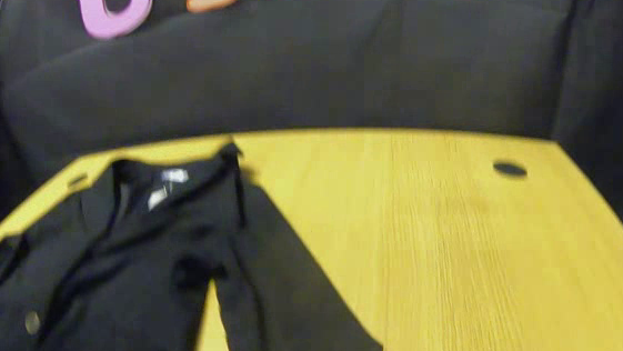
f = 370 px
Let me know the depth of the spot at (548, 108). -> 655mm
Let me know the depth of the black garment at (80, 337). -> 296mm
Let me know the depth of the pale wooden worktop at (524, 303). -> 291mm
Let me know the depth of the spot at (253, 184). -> 536mm
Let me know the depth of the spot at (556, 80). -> 621mm
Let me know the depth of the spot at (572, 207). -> 445mm
